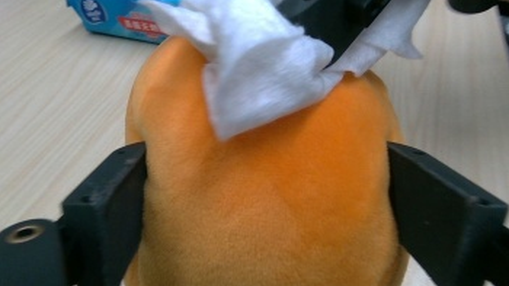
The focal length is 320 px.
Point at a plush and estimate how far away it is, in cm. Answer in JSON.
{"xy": [269, 233], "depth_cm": 7.7}
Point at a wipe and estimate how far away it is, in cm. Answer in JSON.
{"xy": [268, 77], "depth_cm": 6.7}
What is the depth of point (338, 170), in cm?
7.9
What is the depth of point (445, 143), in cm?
20.5
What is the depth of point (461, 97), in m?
0.230
